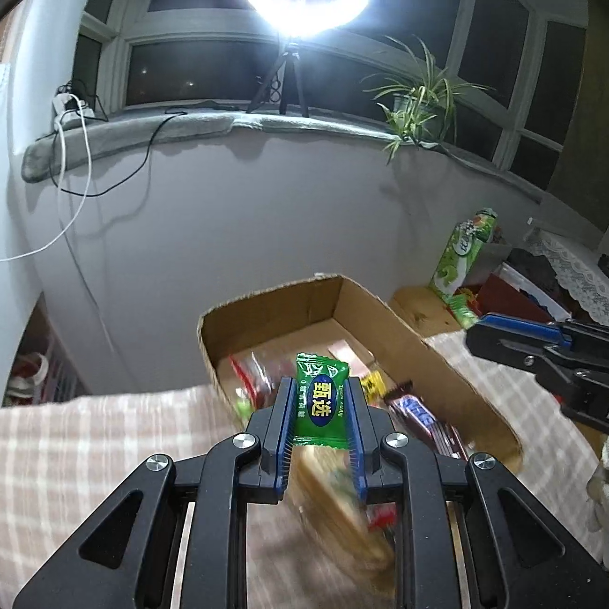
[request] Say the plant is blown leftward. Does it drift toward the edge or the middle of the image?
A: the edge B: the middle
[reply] B
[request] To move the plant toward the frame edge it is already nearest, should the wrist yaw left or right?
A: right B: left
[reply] B
